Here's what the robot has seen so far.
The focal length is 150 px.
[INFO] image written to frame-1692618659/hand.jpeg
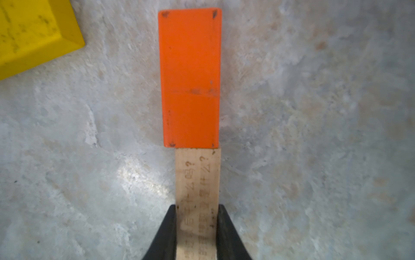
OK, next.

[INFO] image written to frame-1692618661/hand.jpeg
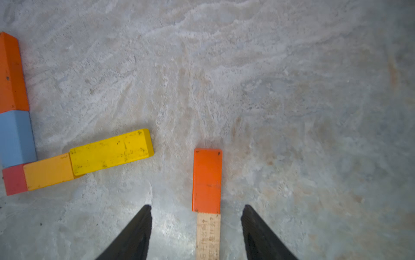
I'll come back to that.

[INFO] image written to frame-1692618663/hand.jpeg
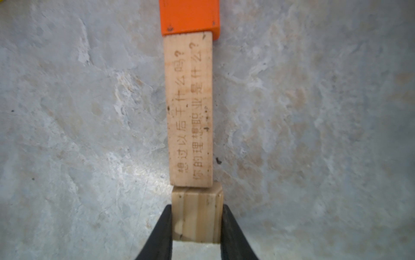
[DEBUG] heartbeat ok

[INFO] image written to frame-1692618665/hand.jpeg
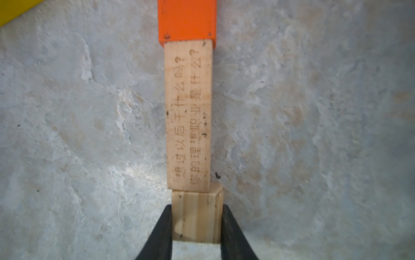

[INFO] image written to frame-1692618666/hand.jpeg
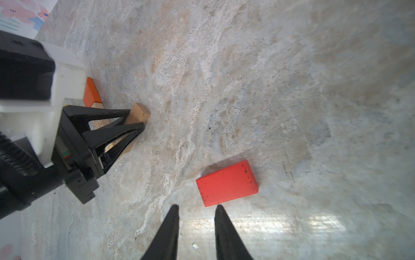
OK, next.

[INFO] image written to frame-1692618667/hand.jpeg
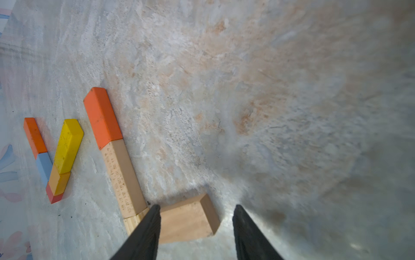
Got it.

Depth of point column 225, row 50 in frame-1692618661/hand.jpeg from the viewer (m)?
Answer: Around 0.164 m.
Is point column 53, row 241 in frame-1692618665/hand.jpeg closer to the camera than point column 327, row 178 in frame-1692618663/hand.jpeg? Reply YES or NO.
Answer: NO.
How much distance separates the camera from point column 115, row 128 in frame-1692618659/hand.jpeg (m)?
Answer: Around 0.094 m.
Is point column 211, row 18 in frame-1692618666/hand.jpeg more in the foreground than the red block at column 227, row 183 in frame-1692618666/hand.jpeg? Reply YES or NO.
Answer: NO.
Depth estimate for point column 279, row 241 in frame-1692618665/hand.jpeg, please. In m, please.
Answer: Around 0.096 m.
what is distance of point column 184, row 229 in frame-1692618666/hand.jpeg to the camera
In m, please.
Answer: Around 0.193 m.
